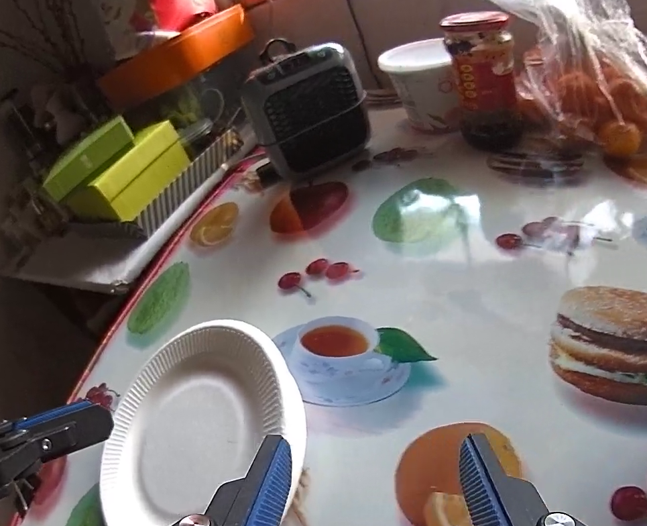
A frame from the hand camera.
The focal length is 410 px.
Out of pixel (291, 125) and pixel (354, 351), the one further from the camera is pixel (291, 125).
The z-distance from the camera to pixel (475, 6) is 50 cm.
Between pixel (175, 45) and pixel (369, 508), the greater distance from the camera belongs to pixel (175, 45).
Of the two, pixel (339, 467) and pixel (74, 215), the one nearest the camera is pixel (339, 467).
